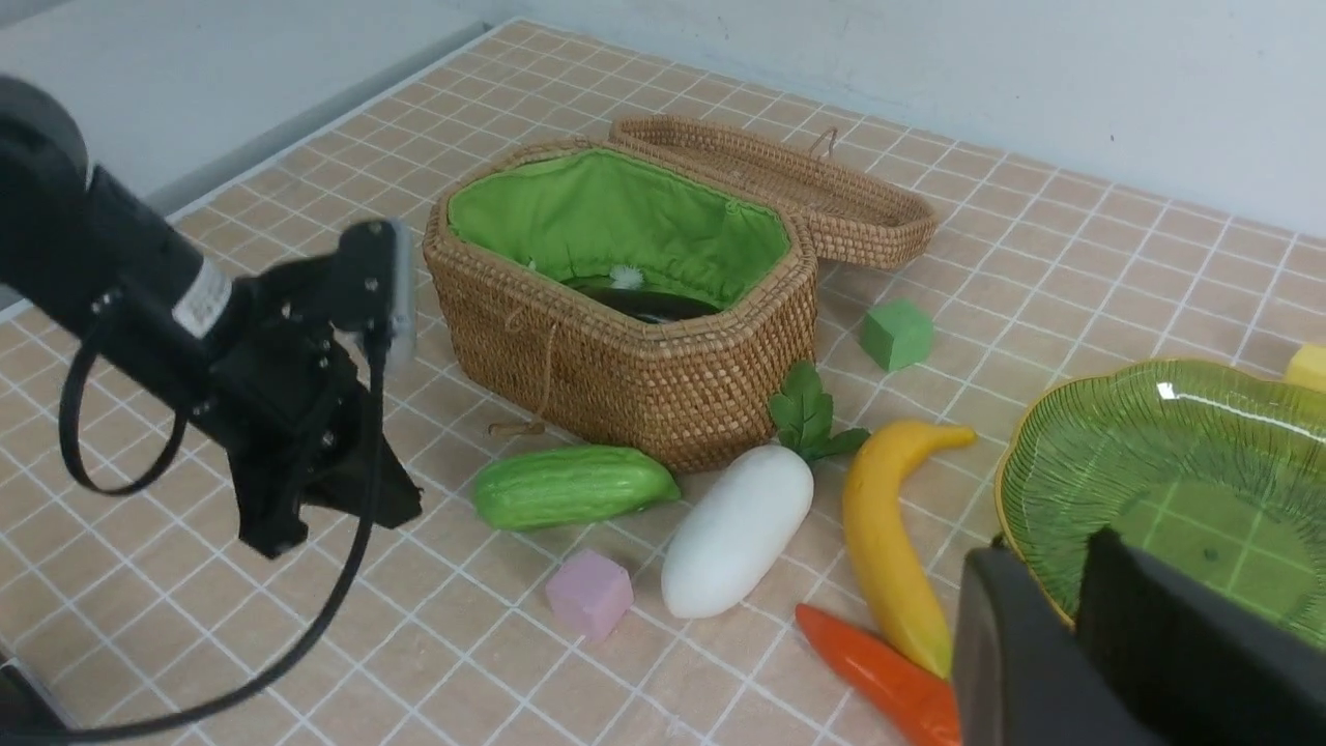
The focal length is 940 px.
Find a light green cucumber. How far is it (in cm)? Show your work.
Location: (568, 485)
Edges: (472, 500), (668, 472)
Apparent size = sqrt((668 - 472)^2 + (500 - 472)^2) = 198 px
Actual size: about 12.4 cm
Depth = focal length * actual size / apparent size = 940 * 12.4 / 198 = 58.9 cm
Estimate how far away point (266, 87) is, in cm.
102.1
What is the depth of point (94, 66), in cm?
87.9
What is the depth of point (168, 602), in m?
0.60
